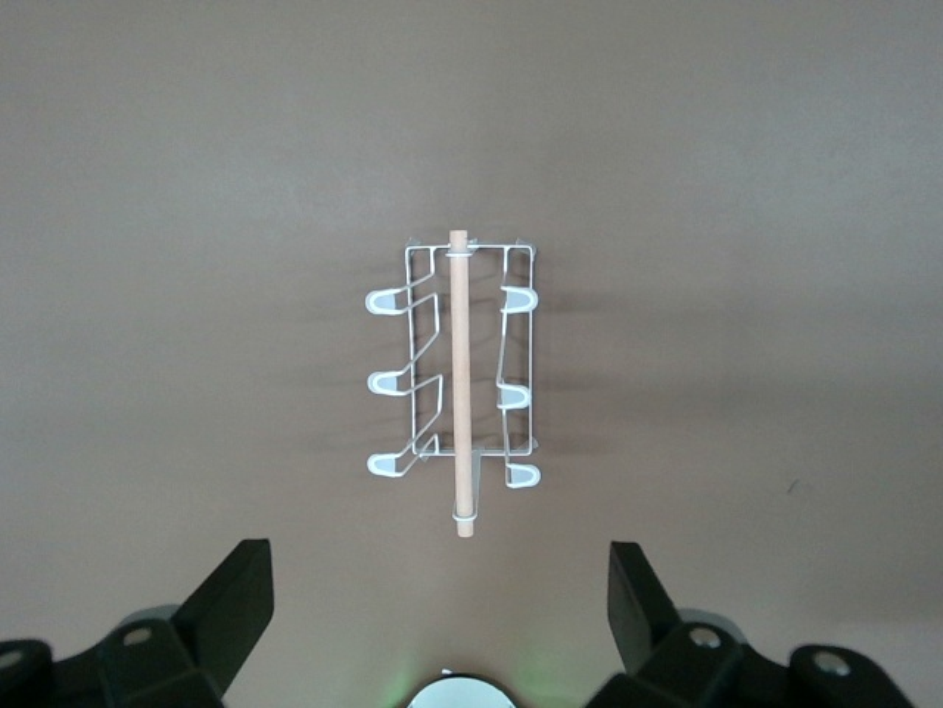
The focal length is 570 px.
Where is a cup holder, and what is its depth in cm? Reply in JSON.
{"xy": [456, 369], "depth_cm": 44.4}
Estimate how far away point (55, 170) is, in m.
0.601
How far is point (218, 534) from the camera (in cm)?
68.4
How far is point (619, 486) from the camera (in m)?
0.648
